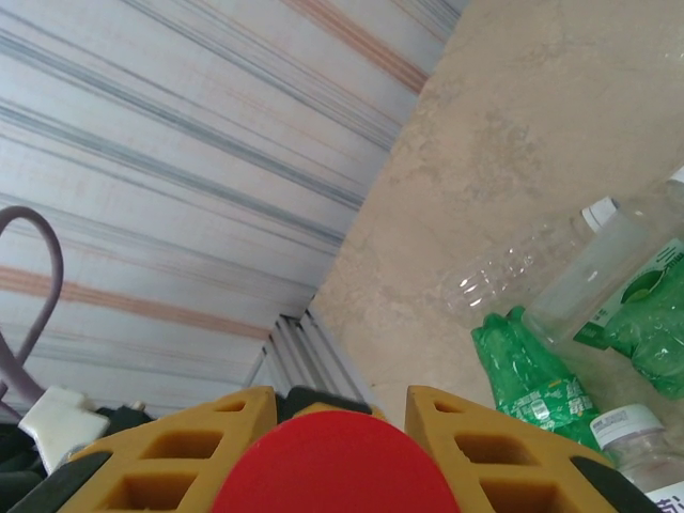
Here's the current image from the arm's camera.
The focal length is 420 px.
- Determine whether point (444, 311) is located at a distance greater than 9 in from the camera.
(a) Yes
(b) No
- a
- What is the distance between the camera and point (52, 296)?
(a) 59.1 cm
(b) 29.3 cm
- a
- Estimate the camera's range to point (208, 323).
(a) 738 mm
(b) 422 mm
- a
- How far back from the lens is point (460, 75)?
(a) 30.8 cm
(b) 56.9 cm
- b
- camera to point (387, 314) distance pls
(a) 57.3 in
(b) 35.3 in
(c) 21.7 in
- c
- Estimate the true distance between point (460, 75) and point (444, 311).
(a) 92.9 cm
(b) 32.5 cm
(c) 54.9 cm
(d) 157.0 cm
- b
